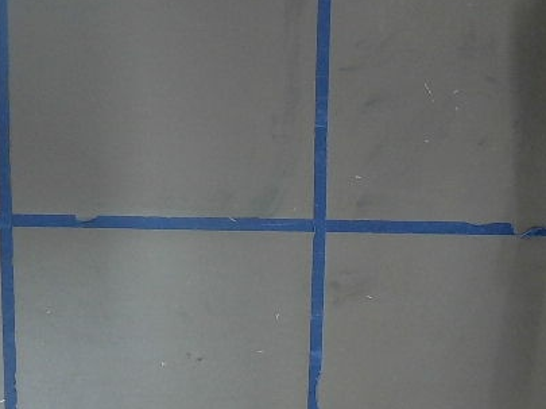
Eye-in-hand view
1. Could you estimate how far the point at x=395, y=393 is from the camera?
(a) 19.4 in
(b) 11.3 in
(a) 19.4 in
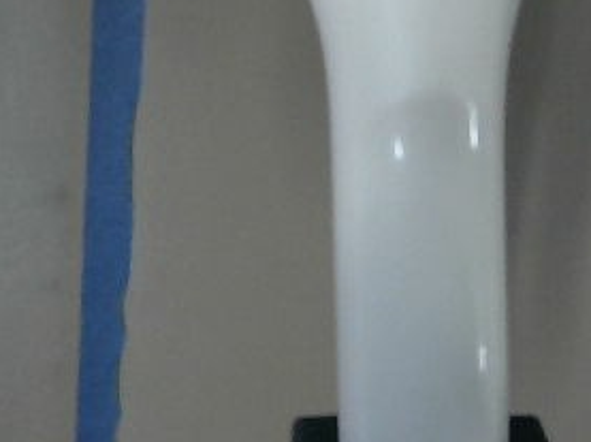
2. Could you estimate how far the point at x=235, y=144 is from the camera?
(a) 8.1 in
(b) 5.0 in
(a) 8.1 in
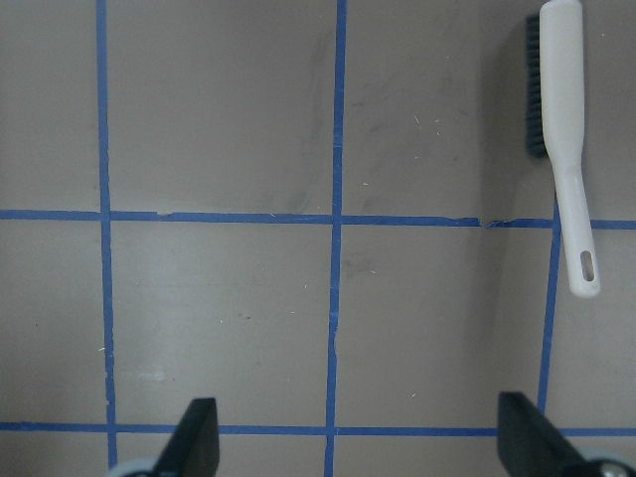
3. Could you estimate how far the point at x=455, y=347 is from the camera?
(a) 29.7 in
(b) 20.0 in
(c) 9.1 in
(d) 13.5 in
(b) 20.0 in
